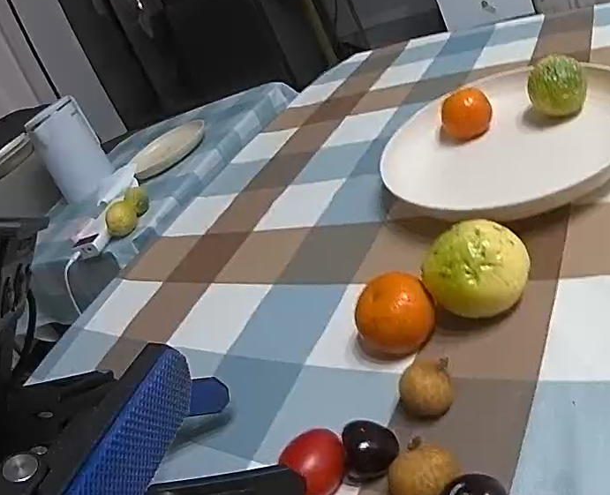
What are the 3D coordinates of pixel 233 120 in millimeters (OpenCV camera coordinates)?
(-153, -258, 1099)

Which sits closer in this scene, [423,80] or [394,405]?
[394,405]

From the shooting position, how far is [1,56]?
302.6 cm

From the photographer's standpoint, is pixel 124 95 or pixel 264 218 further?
pixel 124 95

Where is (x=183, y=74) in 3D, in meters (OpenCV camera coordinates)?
(-0.651, -0.866, 2.650)

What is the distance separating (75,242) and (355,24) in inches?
76.09

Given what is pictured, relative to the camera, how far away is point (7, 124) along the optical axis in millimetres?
1918

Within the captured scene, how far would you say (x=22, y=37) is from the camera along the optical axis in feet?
9.78

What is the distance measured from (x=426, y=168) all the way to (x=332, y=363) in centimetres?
18.1

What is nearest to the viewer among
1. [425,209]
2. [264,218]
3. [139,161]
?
[425,209]

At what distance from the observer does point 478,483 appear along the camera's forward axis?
172 millimetres

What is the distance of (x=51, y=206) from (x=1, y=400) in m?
1.32

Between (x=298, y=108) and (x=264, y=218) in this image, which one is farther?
(x=298, y=108)

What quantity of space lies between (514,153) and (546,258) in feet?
0.39

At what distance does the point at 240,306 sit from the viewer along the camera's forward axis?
379 millimetres

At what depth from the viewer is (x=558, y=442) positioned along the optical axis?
0.625 ft

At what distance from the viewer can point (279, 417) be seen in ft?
0.91

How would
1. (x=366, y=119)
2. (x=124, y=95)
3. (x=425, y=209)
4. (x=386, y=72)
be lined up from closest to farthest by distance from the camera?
(x=425, y=209)
(x=366, y=119)
(x=386, y=72)
(x=124, y=95)

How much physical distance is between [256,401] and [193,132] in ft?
2.91

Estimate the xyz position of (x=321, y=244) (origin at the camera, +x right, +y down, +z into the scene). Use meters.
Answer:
(0.012, -0.002, 0.394)

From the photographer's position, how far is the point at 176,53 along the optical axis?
257.2 cm

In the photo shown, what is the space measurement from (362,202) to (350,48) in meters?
2.14

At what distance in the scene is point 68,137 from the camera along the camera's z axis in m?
1.15
